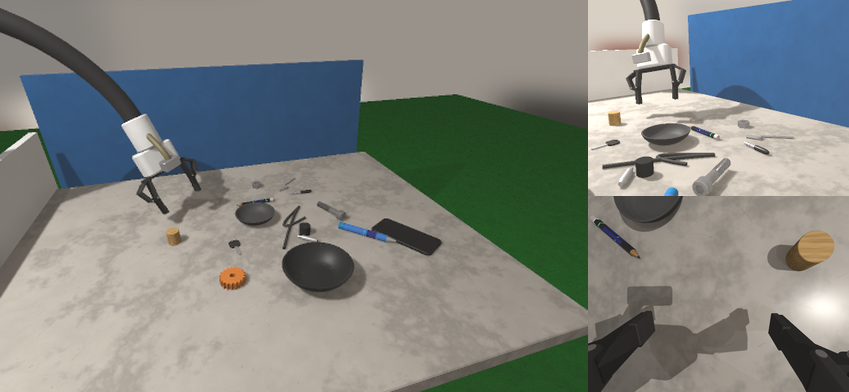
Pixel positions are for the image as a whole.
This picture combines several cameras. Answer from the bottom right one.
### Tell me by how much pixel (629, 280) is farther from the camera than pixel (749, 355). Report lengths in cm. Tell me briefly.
Roughly 3.4 cm.

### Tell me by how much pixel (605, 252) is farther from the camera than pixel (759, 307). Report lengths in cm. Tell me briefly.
Roughly 4.4 cm.

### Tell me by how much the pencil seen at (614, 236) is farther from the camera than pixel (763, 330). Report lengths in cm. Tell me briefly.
Roughly 3.3 cm.

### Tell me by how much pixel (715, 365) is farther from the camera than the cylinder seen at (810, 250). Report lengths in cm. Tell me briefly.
Roughly 4.0 cm.

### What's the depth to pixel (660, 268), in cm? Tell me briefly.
It's 17.1 cm away.

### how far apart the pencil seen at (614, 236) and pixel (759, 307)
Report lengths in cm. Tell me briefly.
Approximately 21.9 cm.

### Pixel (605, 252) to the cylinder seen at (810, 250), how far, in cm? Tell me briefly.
That's roughly 26.6 cm.

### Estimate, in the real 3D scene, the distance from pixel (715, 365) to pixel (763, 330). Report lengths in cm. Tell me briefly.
That's roughly 7.1 cm.

